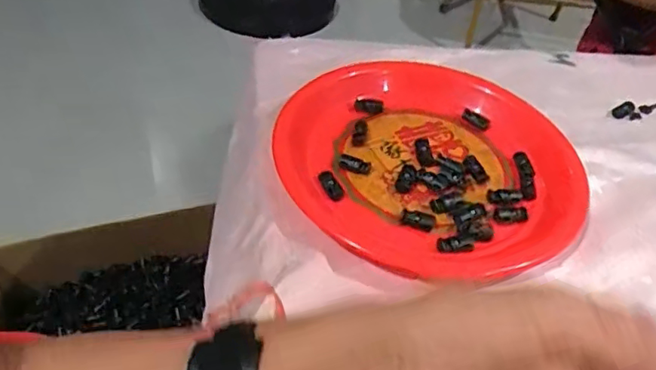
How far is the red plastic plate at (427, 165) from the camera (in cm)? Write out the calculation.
Edge pixels: (275, 121), (584, 224)
Physical size ≈ 28.7 cm
Size in pixels = √((584 - 275)² + (224 - 121)²) = 326 px
Focal length ≈ 560 px
Depth = focal length · physical size / size in pixels = 560 · 28.7 / 326 = 49.3 cm
